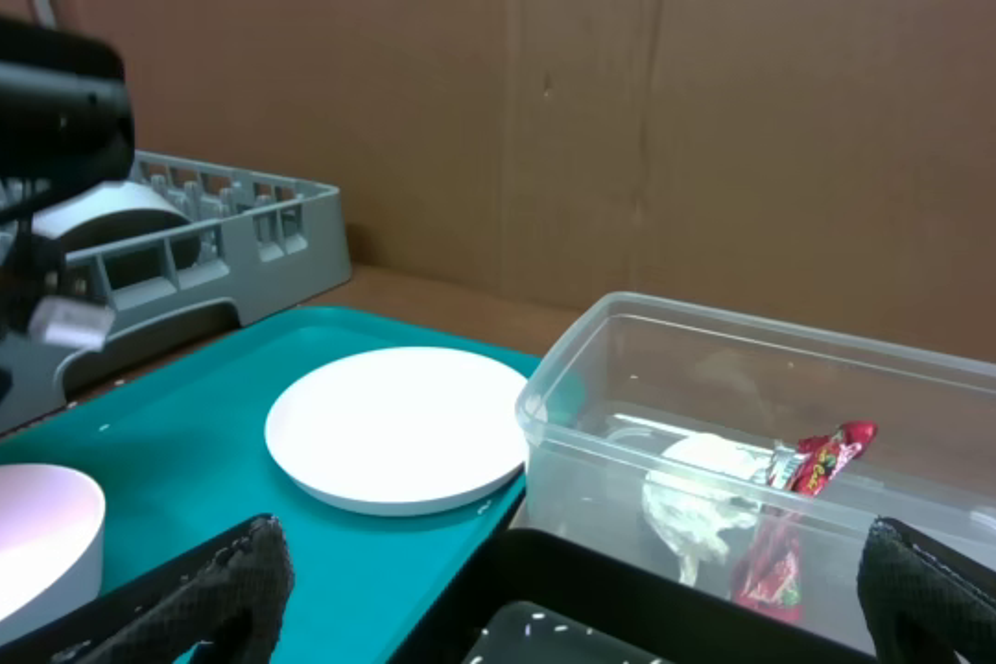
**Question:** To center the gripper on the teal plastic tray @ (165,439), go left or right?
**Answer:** left

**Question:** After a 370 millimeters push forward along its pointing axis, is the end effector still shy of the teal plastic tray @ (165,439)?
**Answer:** no

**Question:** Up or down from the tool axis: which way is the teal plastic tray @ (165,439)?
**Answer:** down

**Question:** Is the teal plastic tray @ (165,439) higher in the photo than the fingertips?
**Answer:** yes

